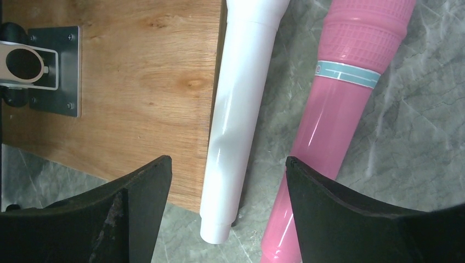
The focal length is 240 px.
Swinging the camera right or left: which one points it more at the pink cylinder at 334,126?
=> right
Would shifting the gripper to the left, as the camera sees it, shrink its sideways misalignment with the pink cylinder at 334,126?
=> no
